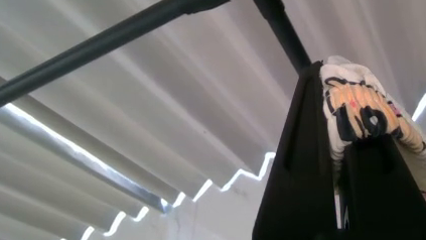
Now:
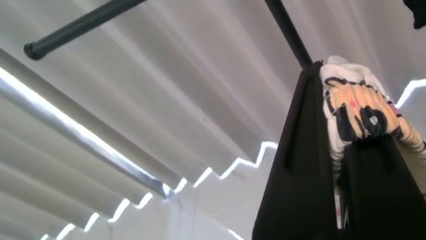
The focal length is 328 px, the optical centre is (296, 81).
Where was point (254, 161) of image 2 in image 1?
[256, 173]
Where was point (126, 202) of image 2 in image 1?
[122, 215]
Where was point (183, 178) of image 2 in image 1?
[182, 193]
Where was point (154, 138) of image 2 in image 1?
[151, 153]
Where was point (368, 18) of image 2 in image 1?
[382, 28]
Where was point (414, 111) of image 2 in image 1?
out of view
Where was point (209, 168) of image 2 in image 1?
[209, 181]
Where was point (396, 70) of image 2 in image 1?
[411, 83]
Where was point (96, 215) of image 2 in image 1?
[91, 229]
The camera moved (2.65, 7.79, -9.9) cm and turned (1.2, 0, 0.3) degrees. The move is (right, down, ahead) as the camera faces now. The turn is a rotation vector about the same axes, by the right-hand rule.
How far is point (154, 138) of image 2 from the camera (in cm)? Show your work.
Match in image 1: (151, 153)
Lens distortion: small
Without the rotation = (151, 153) rotated by (-1.2, 0, -0.3) degrees = (151, 161)
Parallax in y = 161 − 138 = 23 px
Pixels from centre = 161 − 81 = 80 px
Depth = (focal length × move down − pixels from centre × move ahead) / parallax = (328 × 7.79 − 80 × (-9.9)) / 23 = (2555.12 − (-792)) / 23 = 3347.12 / 23 = 145.5 cm
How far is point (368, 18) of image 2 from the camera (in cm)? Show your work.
Match in image 1: (382, 28)
Lens distortion: small
Without the rotation = (382, 28) rotated by (-1.2, 0, -0.3) degrees = (381, 35)
Parallax in y = 35 − 18 = 17 px
Pixels from centre = 35 − 81 = -46 px
Depth = (focal length × move down − pixels from centre × move ahead) / parallax = (328 × 7.79 − (-46) × (-9.9)) / 17 = (2555.12 − 455.4) / 17 = 2099.72 / 17 = 123.5 cm
